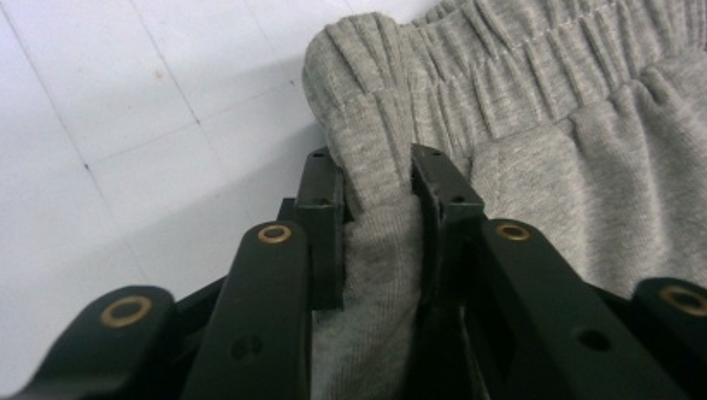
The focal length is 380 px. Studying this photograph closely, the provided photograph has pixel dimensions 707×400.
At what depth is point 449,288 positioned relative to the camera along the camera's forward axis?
0.278ft

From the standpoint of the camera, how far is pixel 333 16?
4.81 inches

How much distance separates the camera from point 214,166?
104mm

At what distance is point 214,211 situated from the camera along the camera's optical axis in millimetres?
102

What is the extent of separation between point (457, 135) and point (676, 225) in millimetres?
79

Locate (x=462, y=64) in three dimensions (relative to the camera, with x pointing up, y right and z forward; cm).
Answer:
(4.3, 3.4, 11.8)

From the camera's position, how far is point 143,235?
97 mm

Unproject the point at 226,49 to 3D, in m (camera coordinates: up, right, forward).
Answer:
(0.045, -0.038, 0.112)

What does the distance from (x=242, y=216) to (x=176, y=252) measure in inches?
0.75

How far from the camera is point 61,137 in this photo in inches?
3.85

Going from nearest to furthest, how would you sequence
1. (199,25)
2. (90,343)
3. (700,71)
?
(90,343) < (199,25) < (700,71)

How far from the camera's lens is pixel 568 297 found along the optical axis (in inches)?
2.36

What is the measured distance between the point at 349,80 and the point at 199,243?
0.192 ft

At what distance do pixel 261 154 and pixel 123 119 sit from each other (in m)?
0.038

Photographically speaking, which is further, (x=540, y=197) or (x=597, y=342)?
(x=540, y=197)

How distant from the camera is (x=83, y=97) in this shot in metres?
0.101

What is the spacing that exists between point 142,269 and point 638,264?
0.139m

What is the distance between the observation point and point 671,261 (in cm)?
11.7

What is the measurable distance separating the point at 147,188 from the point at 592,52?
0.490 ft

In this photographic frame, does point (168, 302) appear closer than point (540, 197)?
Yes

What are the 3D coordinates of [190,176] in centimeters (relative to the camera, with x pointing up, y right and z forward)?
(0.6, -4.5, 10.2)

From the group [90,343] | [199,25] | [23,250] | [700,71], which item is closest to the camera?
[90,343]

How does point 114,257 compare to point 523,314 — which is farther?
point 114,257
